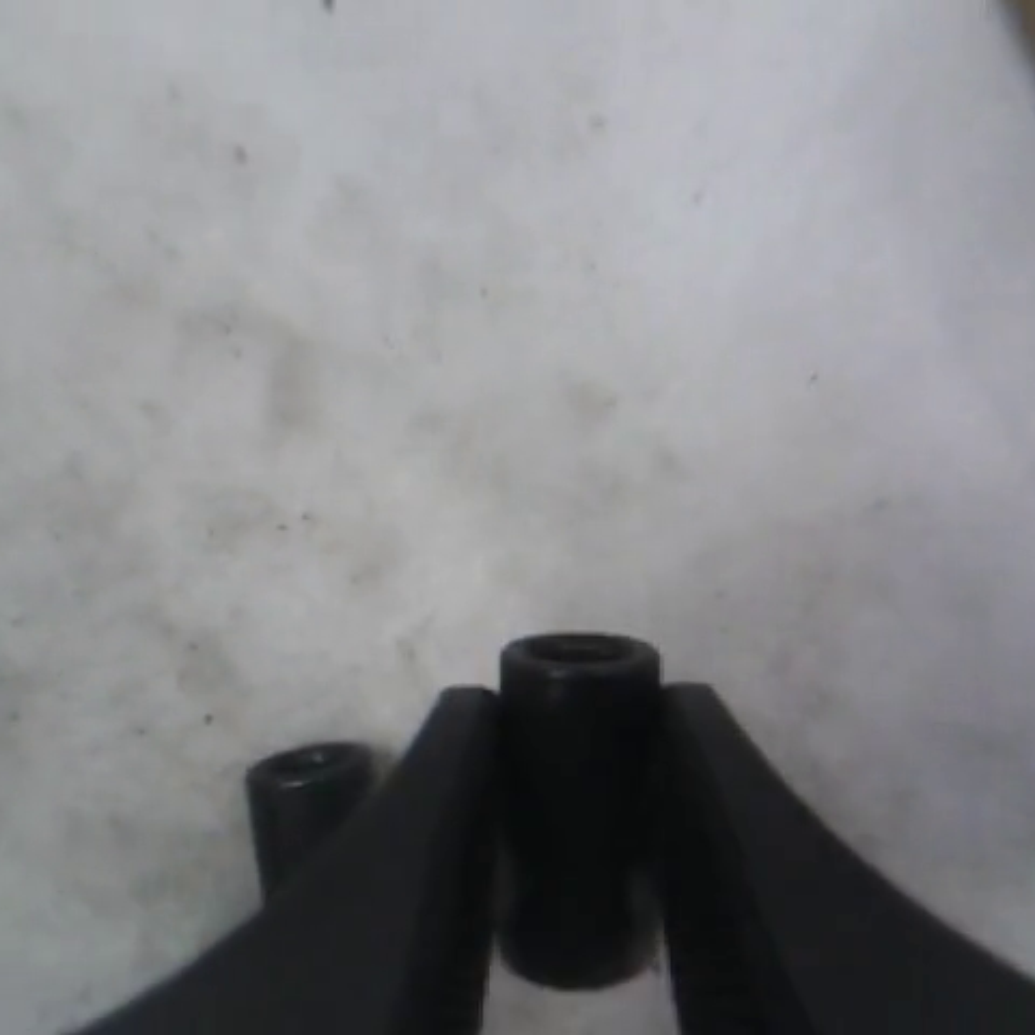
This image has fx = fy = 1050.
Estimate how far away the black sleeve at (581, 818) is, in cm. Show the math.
True span: about 3.5 cm
Opposite edges: (581, 635), (581, 988)
Span in the image = 988 - 635 = 353 px
Distance = focal length * true span / span in the image = 1050 * 3.5 / 353 = 10.4 cm
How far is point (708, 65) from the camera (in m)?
0.152
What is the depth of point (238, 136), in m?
0.149
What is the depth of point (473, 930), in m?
0.093
